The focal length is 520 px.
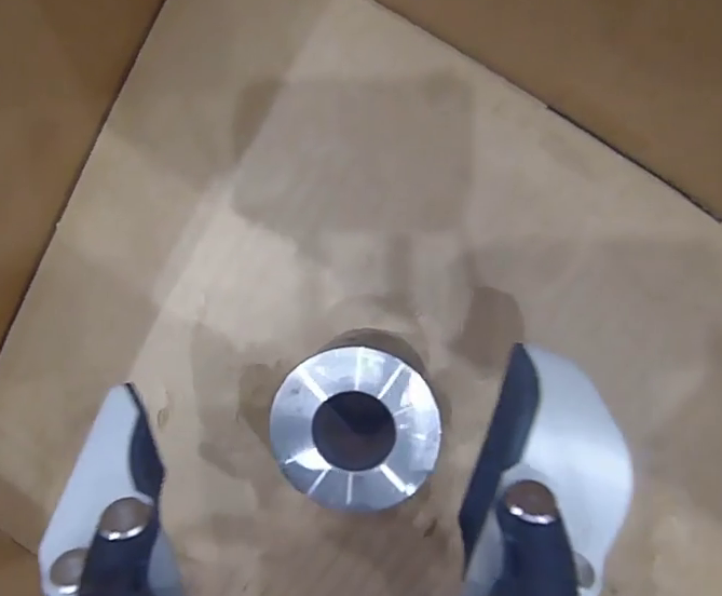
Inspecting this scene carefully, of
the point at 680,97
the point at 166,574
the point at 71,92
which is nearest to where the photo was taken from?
the point at 166,574

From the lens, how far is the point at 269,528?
163 mm

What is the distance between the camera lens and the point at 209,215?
0.519 ft

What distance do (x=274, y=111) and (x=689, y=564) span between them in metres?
0.18

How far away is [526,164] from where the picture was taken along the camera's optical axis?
148 mm

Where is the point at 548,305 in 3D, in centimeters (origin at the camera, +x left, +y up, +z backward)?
(-5.3, -0.4, -15.1)

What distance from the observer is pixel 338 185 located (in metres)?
0.15

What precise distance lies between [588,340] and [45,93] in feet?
0.53

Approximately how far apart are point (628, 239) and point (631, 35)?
0.202ft

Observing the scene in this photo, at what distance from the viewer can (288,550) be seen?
0.16 meters

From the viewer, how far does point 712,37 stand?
0.292 ft

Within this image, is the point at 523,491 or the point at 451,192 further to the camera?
the point at 451,192

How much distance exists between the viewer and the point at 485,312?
0.500 feet

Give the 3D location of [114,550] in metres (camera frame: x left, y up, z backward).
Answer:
(0.039, -0.039, -0.075)

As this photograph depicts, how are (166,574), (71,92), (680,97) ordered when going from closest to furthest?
1. (166,574)
2. (680,97)
3. (71,92)

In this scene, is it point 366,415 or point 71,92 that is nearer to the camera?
point 366,415

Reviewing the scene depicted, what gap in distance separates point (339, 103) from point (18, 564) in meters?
0.19

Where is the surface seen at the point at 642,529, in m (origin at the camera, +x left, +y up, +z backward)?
(-0.084, -0.071, -0.152)

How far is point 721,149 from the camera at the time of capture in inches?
4.58

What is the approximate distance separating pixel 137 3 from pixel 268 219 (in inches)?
2.70

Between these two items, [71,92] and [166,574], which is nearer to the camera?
[166,574]

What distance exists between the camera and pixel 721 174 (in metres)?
0.12

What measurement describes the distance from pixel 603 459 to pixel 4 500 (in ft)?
0.64
